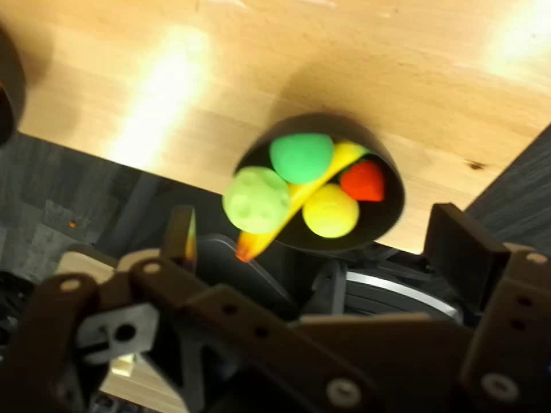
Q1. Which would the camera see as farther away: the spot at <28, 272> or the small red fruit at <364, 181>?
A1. The spot at <28, 272>.

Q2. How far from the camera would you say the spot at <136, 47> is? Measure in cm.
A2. 40 cm.

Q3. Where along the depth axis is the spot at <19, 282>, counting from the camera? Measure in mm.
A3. 2345 mm.

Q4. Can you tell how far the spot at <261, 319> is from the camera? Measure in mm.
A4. 85 mm.

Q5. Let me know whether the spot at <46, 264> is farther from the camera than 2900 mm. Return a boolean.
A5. False

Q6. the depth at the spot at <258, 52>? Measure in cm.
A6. 38 cm.

